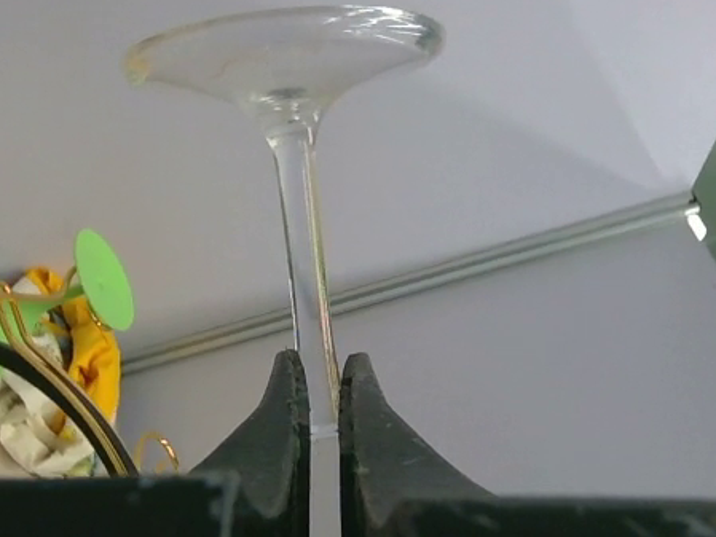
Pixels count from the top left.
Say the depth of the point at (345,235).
866mm.
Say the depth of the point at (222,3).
526mm.
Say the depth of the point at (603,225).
982mm.
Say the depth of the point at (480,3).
592mm.
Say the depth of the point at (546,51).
662mm.
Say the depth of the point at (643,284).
952mm.
